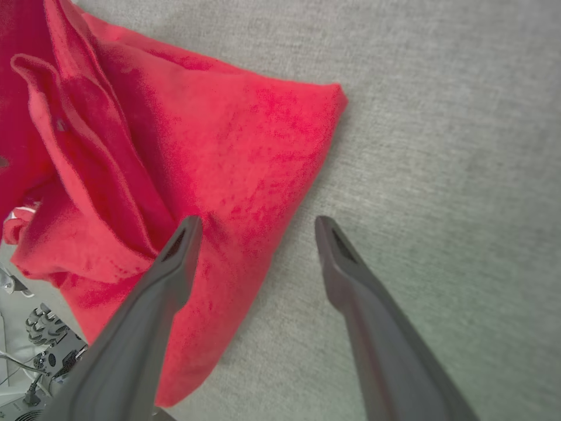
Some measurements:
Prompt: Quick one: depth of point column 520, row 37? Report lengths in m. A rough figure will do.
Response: 0.10

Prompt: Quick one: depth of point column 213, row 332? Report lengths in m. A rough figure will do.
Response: 0.13

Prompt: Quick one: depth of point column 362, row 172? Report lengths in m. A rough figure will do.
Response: 0.12

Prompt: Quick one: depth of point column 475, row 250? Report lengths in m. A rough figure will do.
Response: 0.11

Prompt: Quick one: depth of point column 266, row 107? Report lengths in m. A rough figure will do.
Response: 0.13

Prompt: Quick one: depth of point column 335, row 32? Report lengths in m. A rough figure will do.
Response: 0.12

